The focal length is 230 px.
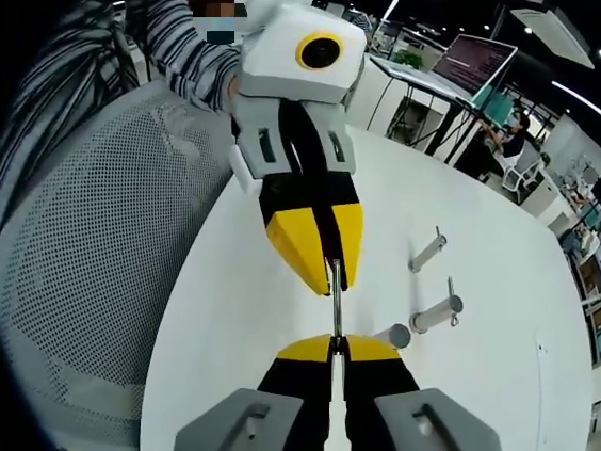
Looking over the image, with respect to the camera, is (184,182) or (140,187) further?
(184,182)

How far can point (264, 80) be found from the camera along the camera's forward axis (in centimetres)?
11.6

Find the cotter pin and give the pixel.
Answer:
(336, 308)

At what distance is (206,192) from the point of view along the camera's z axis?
11.18 inches

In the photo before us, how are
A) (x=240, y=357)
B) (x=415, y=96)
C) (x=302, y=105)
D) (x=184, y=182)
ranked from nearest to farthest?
(x=302, y=105), (x=240, y=357), (x=184, y=182), (x=415, y=96)

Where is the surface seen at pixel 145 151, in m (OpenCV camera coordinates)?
(-0.163, -0.077, 0.185)

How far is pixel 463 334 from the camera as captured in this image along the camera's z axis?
20.4 cm

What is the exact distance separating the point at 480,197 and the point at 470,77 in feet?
1.16

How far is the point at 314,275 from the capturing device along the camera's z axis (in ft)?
0.37

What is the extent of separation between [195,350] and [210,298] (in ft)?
0.17

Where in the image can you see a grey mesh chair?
[79, 241]

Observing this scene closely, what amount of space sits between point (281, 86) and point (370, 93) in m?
1.94

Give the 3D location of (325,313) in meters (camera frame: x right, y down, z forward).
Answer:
(0.023, 0.086, 0.206)

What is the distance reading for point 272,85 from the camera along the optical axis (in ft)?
0.40

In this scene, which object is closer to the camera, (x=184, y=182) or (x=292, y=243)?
(x=292, y=243)

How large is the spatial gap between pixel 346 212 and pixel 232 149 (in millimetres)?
75

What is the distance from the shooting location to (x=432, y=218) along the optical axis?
1.085 feet

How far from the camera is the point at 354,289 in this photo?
0.23 metres

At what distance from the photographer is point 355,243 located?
123 mm
